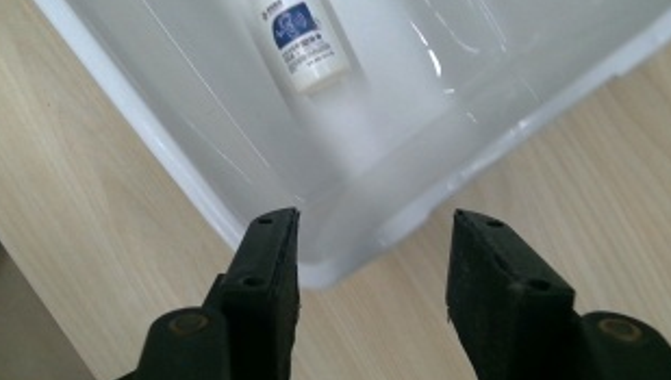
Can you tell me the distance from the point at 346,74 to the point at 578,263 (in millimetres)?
182

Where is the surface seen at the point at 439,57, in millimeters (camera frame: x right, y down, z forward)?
(59, -75, 272)

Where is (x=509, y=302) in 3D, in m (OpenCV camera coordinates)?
(0.027, 0.018, 0.073)

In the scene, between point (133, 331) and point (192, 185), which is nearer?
point (192, 185)

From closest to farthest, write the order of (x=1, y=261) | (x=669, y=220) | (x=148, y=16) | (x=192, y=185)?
1. (x=192, y=185)
2. (x=148, y=16)
3. (x=669, y=220)
4. (x=1, y=261)

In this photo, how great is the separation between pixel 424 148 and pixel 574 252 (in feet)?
0.398

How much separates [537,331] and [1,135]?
28.2 cm

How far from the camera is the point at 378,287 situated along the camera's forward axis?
0.911 feet

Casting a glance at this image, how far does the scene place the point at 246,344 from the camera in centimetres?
7.5

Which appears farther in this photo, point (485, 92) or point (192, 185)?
point (485, 92)

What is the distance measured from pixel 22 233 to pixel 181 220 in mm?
87

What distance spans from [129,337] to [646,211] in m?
0.318

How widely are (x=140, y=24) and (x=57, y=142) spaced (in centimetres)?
7.8

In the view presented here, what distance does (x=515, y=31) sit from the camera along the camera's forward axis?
0.272 m

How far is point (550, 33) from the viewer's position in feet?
0.878

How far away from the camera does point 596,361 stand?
6.0 cm

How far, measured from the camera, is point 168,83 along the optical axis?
0.258 meters

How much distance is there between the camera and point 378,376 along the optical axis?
0.281m

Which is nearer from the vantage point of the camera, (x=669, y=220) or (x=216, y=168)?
(x=216, y=168)

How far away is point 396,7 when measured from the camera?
0.268 metres

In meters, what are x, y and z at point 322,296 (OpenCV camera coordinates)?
(-0.008, 0.063, 0.275)

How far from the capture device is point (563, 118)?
0.282 m

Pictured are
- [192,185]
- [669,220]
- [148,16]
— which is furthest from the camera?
[669,220]
